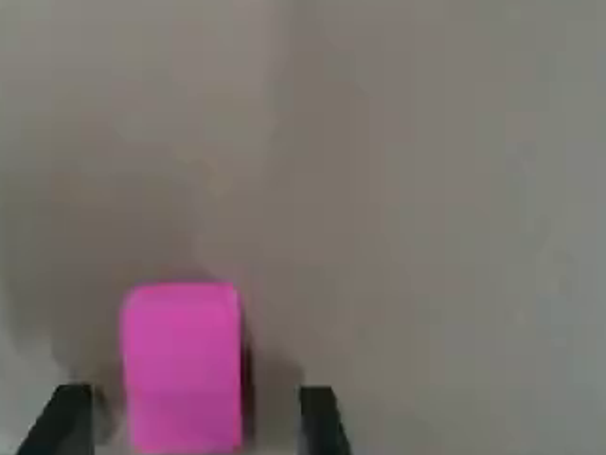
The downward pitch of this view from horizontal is 74°.
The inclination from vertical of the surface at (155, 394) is 89°.
